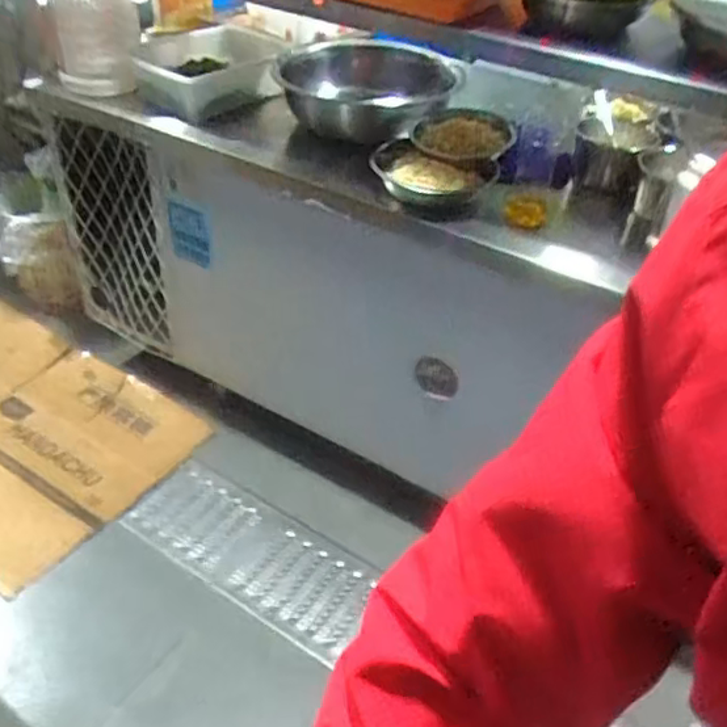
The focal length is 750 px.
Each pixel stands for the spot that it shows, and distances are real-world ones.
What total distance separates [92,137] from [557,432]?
164.2 cm

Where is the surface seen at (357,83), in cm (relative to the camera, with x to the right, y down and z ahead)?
(-1.3, -63.9, 170.1)

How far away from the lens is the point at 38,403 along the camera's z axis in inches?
81.03

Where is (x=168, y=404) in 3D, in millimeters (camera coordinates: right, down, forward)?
(-544, 115, 2083)

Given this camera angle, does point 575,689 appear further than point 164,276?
No

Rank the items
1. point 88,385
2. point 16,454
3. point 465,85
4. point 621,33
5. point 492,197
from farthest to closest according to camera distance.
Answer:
point 88,385, point 16,454, point 465,85, point 492,197, point 621,33

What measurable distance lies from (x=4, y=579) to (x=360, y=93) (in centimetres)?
137.0

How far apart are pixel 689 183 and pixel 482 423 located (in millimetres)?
694

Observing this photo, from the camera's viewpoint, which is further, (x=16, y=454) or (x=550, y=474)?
(x=16, y=454)

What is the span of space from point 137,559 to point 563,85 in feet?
4.359

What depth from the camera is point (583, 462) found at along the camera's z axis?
1.040ft

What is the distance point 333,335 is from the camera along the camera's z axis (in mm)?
1608

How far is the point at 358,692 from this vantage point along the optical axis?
36.6 cm

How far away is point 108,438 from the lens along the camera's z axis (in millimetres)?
2034

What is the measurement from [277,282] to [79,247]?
2.002ft

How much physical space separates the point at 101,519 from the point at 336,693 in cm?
159.5

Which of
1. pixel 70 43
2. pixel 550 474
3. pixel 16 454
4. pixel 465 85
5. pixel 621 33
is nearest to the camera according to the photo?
pixel 550 474

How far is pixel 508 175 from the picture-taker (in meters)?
1.280

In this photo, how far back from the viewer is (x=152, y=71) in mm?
1627

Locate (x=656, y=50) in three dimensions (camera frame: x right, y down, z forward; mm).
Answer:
(405, -432, 1030)

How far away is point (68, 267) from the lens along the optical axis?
85.84 inches

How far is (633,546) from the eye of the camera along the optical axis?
11.54 inches

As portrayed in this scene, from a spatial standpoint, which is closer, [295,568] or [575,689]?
[575,689]
